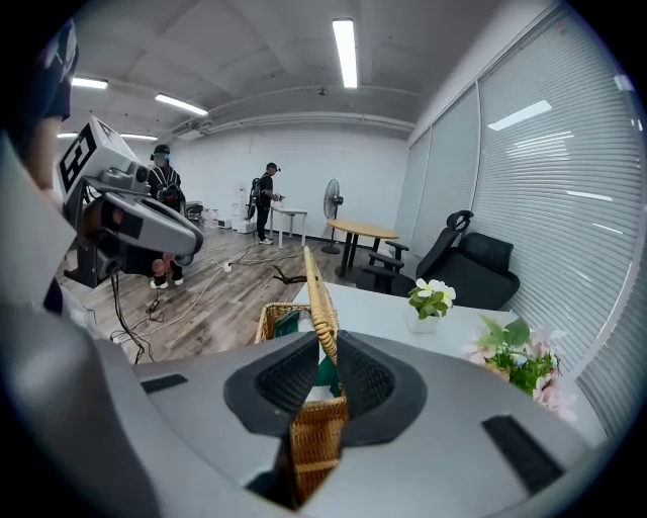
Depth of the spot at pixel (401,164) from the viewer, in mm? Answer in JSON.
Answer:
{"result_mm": 2811}
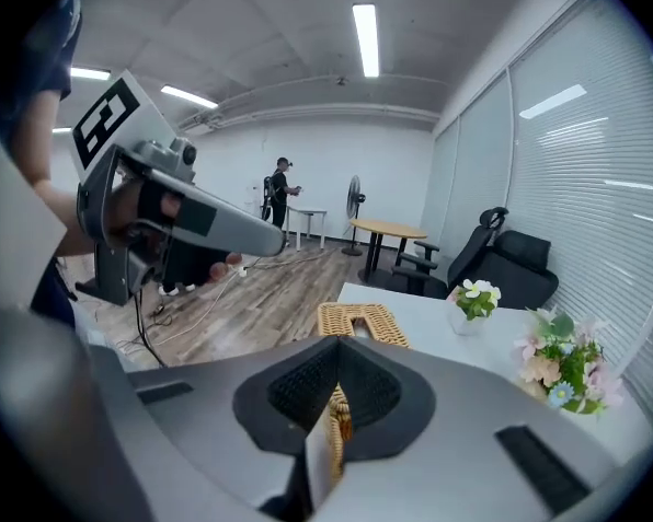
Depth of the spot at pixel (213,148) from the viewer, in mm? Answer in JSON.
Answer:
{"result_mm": 3853}
